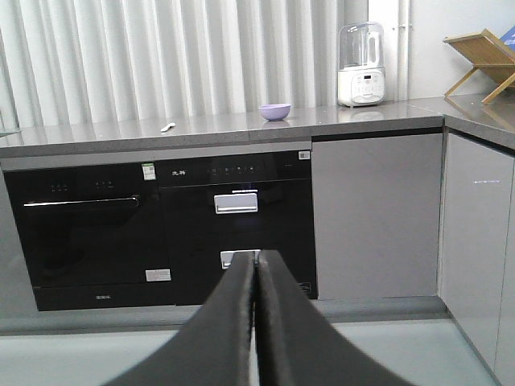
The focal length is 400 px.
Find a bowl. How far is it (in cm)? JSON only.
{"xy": [276, 112], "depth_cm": 155.7}
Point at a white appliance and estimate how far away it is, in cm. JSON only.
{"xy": [360, 60], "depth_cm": 182.5}
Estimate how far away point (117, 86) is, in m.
2.049
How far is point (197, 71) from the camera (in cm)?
203.1
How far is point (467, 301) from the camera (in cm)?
136.4
